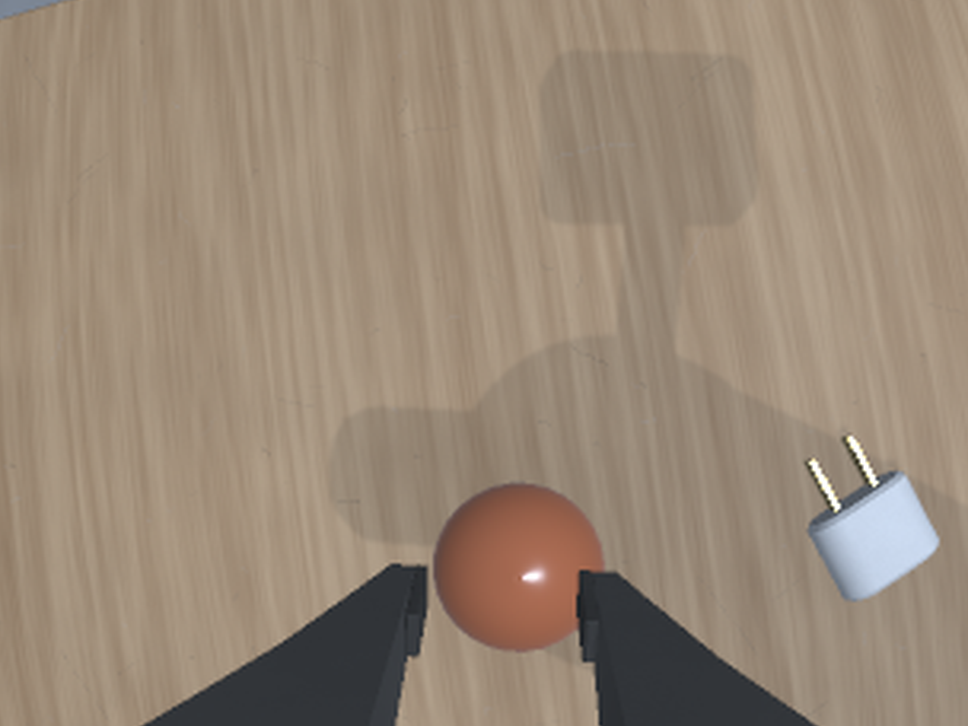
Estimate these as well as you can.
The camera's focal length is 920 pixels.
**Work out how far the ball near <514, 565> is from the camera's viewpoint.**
20 cm

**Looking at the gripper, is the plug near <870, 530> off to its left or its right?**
right

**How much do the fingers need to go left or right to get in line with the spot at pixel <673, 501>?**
5 cm right

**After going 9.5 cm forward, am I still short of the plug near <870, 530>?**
no

